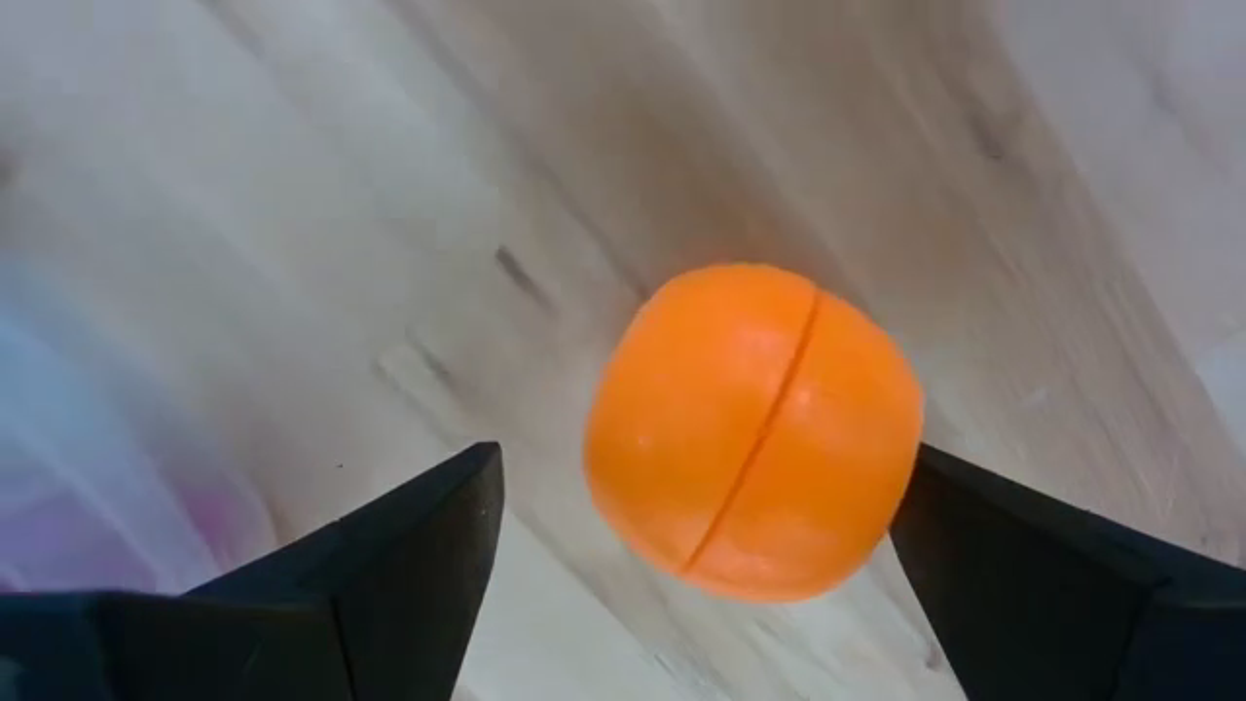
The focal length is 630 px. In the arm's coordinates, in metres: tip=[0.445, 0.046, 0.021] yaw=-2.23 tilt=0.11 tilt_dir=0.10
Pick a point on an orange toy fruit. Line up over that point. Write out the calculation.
Orange toy fruit: at (756, 433)
Spot straight below the gripper: (687, 467)
Gap right in the image ≈ 0.008 m
Gap up in the image ≈ 0.015 m
Image right, in the arm's axes = (cos(yaw), sin(yaw)) = (cos(-2.23), sin(-2.23)) = (-0.612, -0.790)
Image up, in the arm's axes = (-sin(yaw), cos(yaw)) = (0.790, -0.612)
Move = gap right × image right + gap up × image up = 0.008 × (-0.612, -0.790) + 0.015 × (0.790, -0.612) = (0.007, -0.015) m
Goal = tip + move = (0.445, 0.046) + (0.007, -0.015) = (0.452, 0.031) m
Length of the move = √(0.007² + (-0.015)²) = 0.017 m
Already lined up (within 0.02 m)? 0.017 < 0.02, so yes
